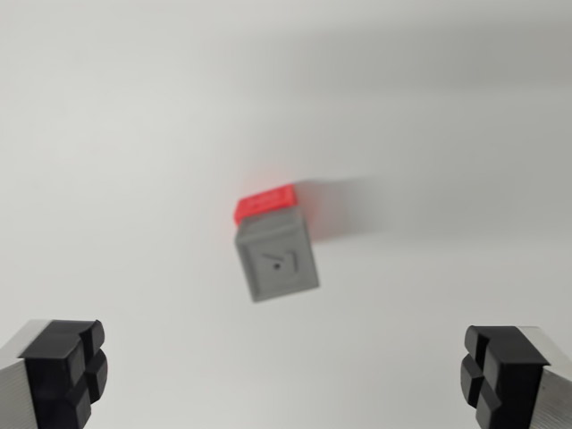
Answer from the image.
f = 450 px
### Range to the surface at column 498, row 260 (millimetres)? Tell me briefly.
In this image, the depth of the surface at column 498, row 260 is roughly 455 millimetres.

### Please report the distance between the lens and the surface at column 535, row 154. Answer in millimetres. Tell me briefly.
In this image, the depth of the surface at column 535, row 154 is roughly 425 millimetres.

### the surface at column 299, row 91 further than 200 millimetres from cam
Yes

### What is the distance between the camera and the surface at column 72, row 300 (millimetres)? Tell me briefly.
The estimated depth of the surface at column 72, row 300 from the camera is 461 millimetres.

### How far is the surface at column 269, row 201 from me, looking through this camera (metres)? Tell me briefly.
In camera coordinates, the surface at column 269, row 201 has a depth of 0.399 metres.

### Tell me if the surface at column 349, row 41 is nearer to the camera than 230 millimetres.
No

